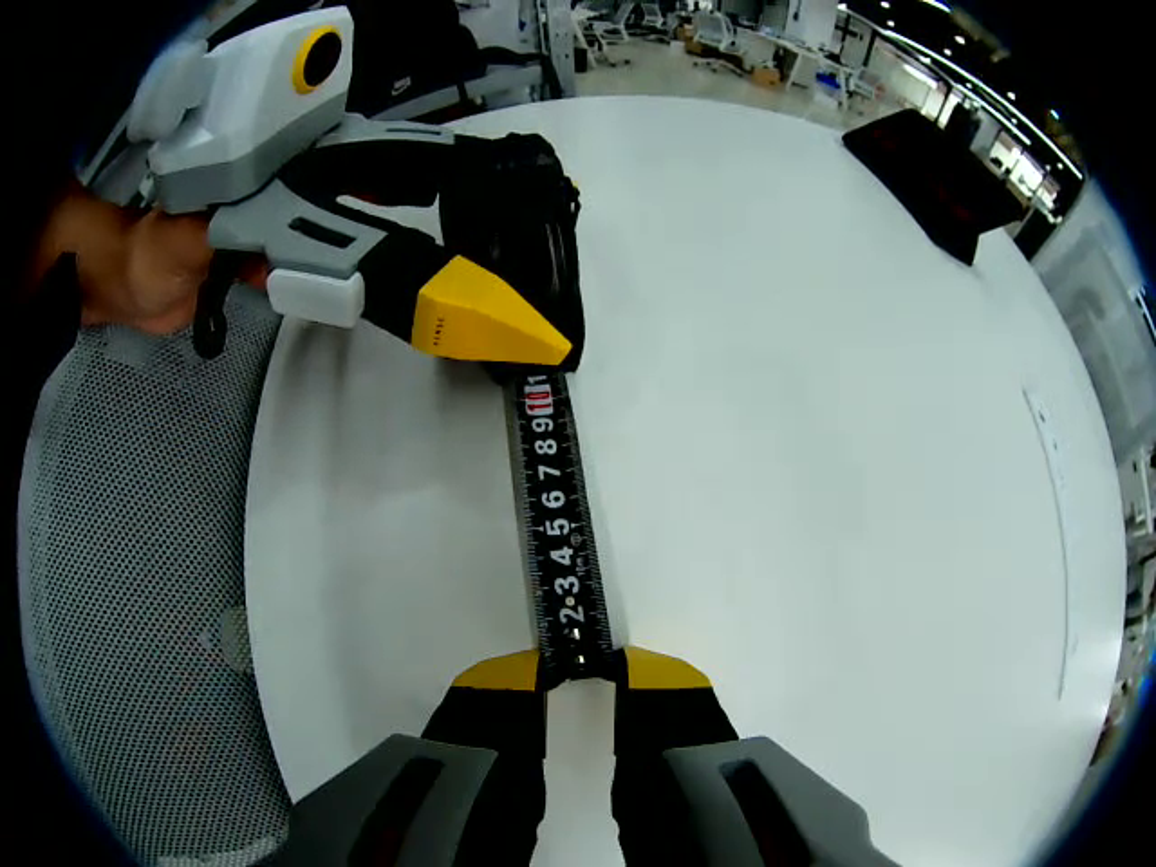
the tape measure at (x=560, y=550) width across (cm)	2.2
